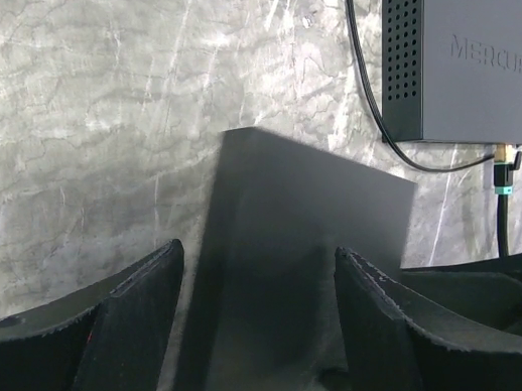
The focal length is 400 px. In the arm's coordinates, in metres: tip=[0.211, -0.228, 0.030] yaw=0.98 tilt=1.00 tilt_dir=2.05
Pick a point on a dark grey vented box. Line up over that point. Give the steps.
Dark grey vented box: at (471, 33)
Spot straight below the gripper: (256, 253)
Gap right in the image ≈ 0.133 m
Gap up in the image ≈ 0.111 m
Image right, in the arm's axes = (cos(yaw), sin(yaw)) = (cos(0.98), sin(0.98)) = (0.557, 0.830)
Image up, in the arm's axes = (-sin(yaw), cos(yaw)) = (-0.830, 0.557)
Move = gap right · image right + gap up · image up = 0.133 · (0.557, 0.830) + 0.111 · (-0.830, 0.557) = (-0.018, 0.172) m
New position = tip + move = (0.211, -0.228) + (-0.018, 0.172) = (0.193, -0.056) m
Distance to move = √((-0.018)² + 0.172²) = 0.173 m
Already lined up (within 0.02 m)? 0.173 ≥ 0.02, so no
